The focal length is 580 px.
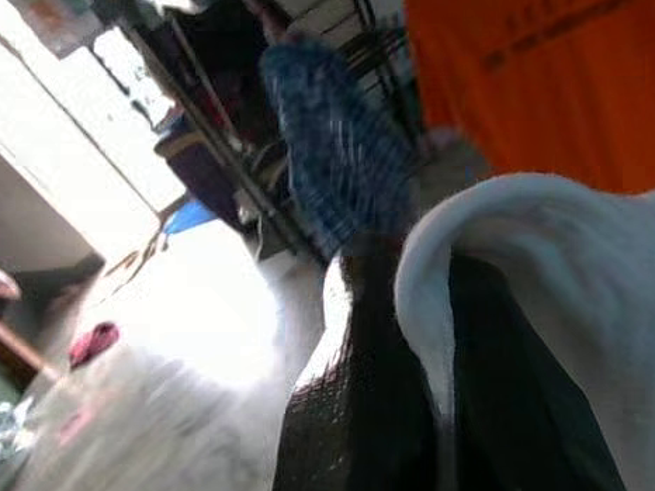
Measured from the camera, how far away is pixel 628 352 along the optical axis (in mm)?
84

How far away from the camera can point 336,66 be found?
66.5 centimetres

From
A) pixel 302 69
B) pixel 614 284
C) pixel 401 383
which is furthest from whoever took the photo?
pixel 302 69

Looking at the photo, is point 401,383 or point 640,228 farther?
point 640,228

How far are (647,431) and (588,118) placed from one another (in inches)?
29.70

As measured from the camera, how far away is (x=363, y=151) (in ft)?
2.26

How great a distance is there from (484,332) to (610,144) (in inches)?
31.45

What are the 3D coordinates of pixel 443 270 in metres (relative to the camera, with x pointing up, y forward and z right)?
(-0.003, 0.069, 0.014)

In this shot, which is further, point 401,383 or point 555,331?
point 555,331

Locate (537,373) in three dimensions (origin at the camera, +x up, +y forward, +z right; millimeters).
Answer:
(-14, 59, 22)

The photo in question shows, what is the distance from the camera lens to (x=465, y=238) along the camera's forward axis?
0.08m

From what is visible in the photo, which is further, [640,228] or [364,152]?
[364,152]

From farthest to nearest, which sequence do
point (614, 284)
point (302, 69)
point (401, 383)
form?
1. point (302, 69)
2. point (614, 284)
3. point (401, 383)

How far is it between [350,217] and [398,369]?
0.65m

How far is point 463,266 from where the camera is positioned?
0.07 metres

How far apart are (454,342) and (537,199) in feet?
0.08

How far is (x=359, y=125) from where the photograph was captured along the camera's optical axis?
0.68 meters

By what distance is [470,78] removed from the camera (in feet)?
2.55

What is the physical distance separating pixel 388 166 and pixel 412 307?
637mm

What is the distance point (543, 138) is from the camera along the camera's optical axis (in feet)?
2.56

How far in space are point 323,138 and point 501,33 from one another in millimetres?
283

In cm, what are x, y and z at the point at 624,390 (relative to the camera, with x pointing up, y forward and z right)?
(-2.3, 8.6, 4.6)

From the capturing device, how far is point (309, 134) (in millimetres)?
700
